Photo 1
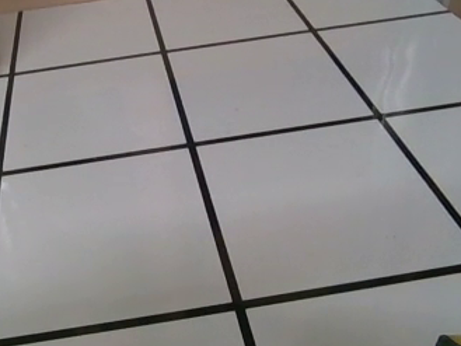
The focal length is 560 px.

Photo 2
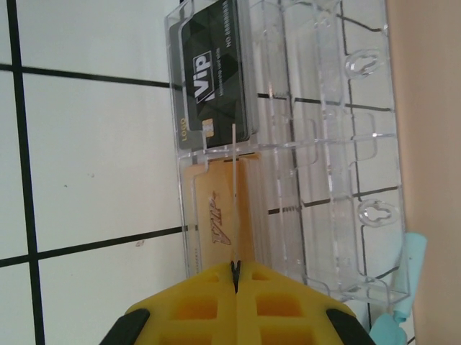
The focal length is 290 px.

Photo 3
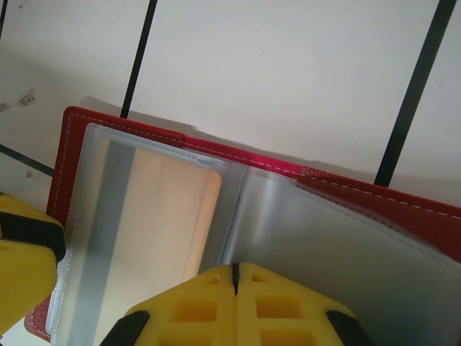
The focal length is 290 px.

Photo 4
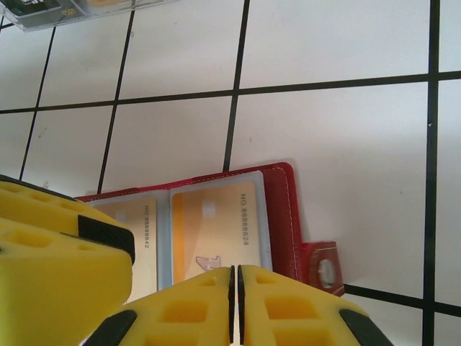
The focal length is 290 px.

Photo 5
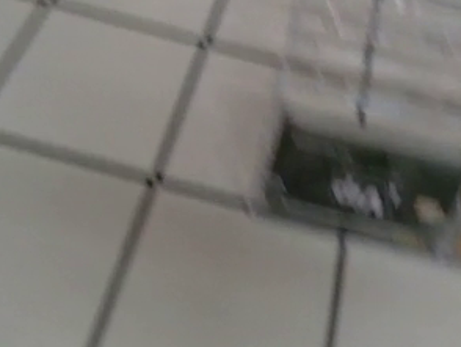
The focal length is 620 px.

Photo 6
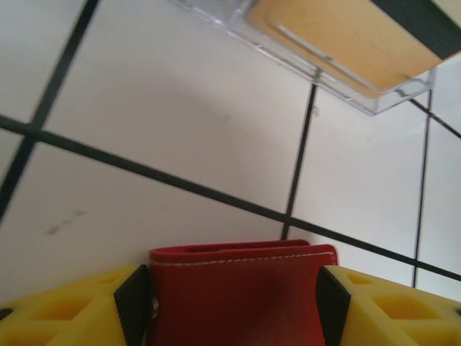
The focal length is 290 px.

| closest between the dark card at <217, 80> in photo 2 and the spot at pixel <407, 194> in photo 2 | the dark card at <217, 80> in photo 2 |
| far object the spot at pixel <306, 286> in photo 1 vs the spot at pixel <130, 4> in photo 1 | the spot at pixel <130, 4> in photo 1 |
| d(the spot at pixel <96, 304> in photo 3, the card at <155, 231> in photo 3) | 4.2 cm |
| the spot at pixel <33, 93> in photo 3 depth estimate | 14.2 cm |
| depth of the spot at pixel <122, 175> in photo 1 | 26.7 cm |
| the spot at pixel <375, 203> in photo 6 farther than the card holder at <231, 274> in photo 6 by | 5.9 cm |
